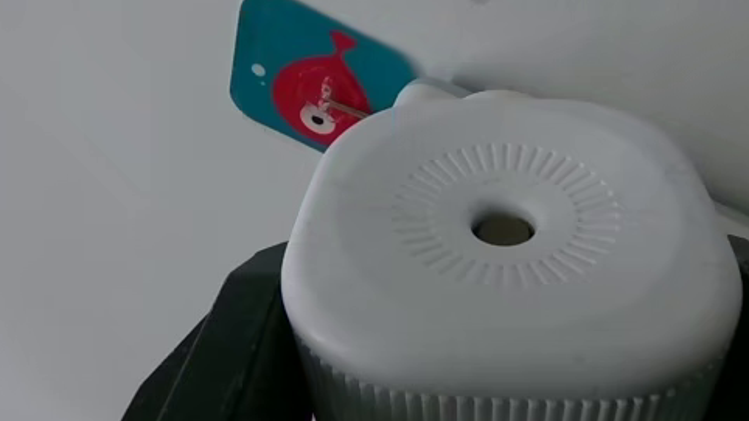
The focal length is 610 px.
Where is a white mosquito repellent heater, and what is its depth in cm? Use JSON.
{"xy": [512, 289], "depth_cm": 6.9}
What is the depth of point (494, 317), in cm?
6.6
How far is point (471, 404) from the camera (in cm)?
6.4
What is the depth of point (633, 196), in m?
0.080
